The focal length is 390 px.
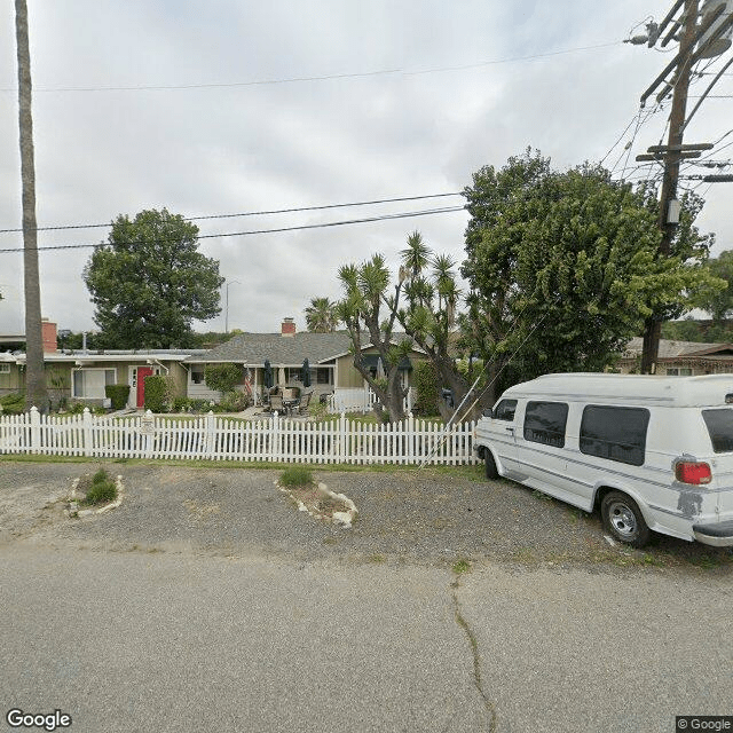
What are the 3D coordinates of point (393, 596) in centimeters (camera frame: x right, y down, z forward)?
(26, 223, 374)

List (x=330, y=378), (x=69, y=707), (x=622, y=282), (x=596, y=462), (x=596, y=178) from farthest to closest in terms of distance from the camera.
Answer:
(x=330, y=378) → (x=596, y=178) → (x=622, y=282) → (x=596, y=462) → (x=69, y=707)

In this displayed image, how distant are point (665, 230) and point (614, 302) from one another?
2.79 meters

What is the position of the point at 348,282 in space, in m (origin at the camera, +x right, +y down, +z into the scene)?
(-0.45, -2.12, 9.70)

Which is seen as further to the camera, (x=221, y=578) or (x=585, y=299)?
(x=585, y=299)

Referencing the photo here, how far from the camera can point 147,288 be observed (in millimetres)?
34688

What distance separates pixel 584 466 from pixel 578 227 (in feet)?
15.9

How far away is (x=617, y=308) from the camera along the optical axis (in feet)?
24.2

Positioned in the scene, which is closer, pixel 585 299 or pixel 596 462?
pixel 596 462

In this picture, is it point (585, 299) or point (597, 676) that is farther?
point (585, 299)

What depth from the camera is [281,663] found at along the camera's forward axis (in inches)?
111

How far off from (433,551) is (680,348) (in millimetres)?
26077

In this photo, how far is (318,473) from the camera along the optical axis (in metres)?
7.97

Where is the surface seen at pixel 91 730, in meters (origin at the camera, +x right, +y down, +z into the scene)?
(-1.64, 2.16, 2.29)

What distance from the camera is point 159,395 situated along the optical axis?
60.3 ft

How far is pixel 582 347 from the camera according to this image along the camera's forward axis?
332 inches

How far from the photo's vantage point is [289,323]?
25.8 m

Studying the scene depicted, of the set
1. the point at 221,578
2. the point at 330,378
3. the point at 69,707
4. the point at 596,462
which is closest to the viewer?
the point at 69,707

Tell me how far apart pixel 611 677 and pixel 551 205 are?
8.15m

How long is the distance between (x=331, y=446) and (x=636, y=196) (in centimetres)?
888

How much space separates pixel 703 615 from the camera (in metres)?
3.39

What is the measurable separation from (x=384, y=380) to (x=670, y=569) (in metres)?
12.9

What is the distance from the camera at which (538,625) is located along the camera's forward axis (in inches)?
128
